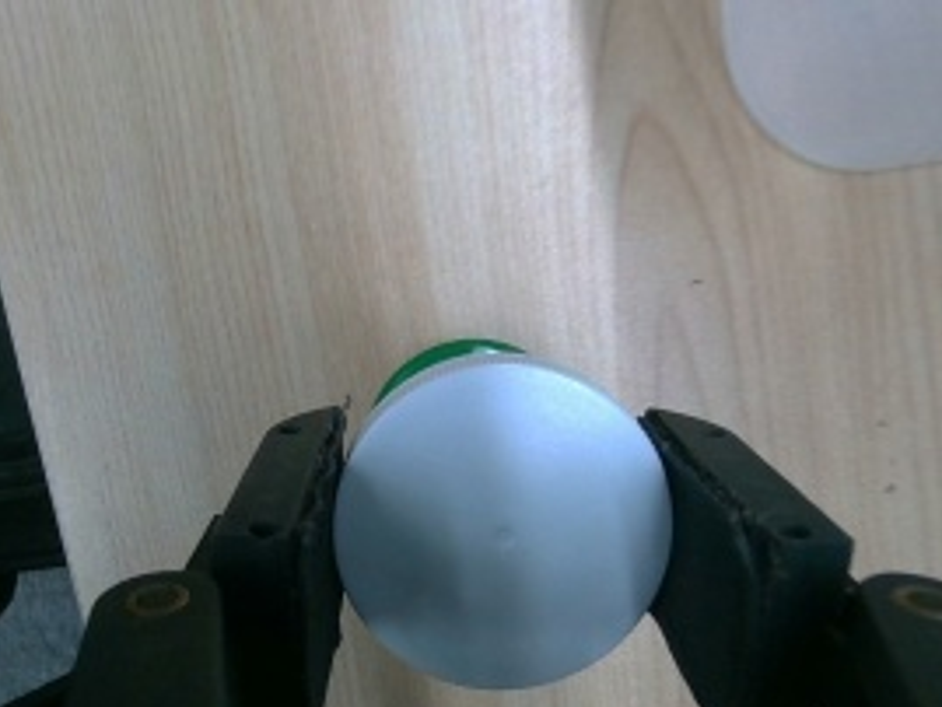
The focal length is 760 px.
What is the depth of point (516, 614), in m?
0.09
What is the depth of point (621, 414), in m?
0.09
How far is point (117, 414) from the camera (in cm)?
15.7
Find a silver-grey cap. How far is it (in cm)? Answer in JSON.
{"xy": [495, 537], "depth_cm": 8.6}
